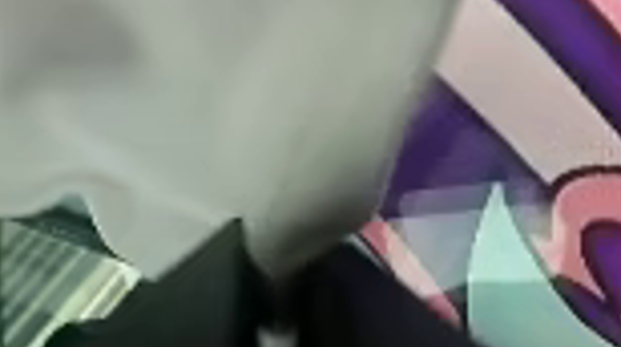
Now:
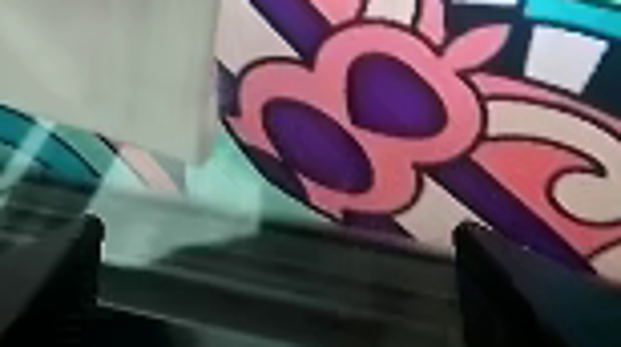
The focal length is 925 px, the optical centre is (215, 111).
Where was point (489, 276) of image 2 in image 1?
on the gripper
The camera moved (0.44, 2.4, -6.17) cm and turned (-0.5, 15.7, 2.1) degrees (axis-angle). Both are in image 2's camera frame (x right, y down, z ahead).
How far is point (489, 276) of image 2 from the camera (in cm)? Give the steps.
Match in image 1: it moves with the camera, so can't triangulate
Depth ≈ 15.5 cm
